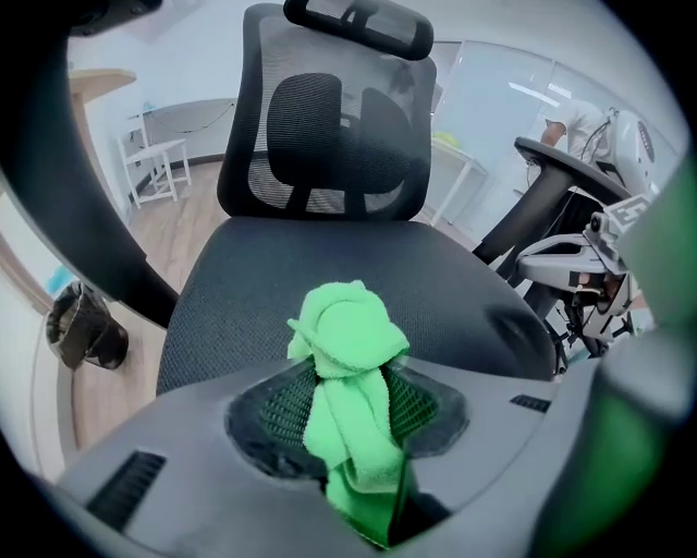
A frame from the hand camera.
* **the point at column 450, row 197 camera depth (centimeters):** 139
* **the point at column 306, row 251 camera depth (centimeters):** 21
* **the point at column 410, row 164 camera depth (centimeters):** 34
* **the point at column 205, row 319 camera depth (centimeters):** 11
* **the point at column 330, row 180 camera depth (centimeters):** 33
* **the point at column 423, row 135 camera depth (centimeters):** 31
